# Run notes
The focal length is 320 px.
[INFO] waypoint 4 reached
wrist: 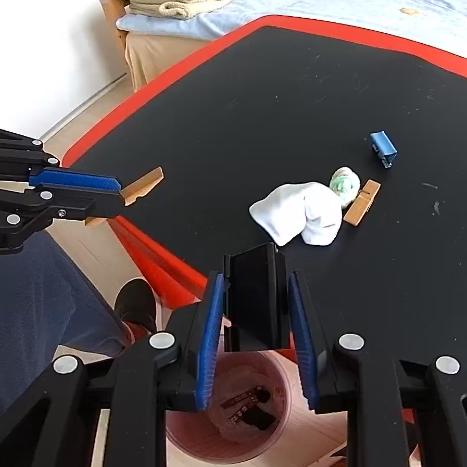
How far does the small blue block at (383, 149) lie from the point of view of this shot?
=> 0.279m
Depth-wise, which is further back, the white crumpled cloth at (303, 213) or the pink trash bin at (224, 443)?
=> The pink trash bin
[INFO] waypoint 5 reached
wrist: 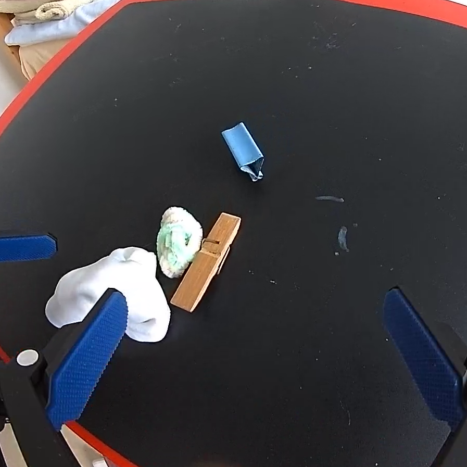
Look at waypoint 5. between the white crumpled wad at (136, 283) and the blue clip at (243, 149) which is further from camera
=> The blue clip
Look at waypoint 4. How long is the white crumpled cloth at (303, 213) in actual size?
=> 0.068m
